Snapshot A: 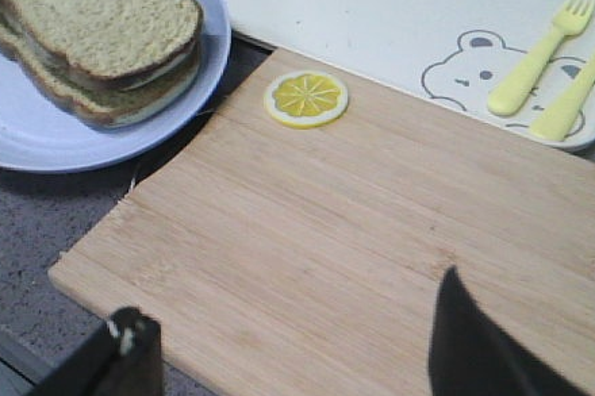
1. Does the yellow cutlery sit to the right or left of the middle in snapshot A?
right
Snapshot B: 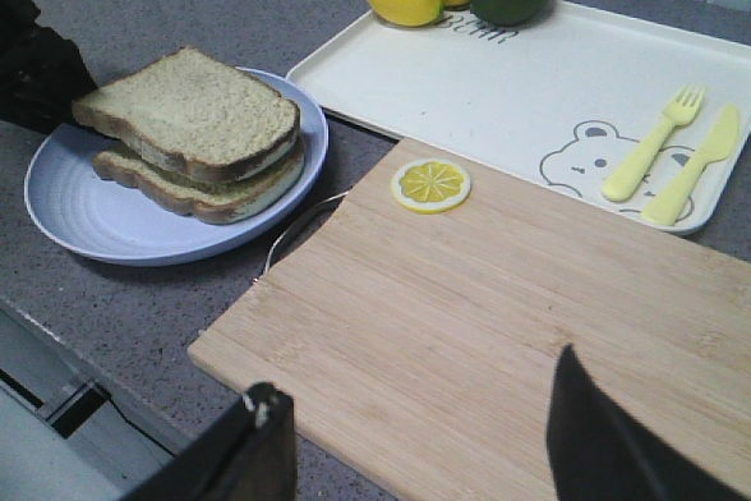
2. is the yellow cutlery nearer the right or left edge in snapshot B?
right
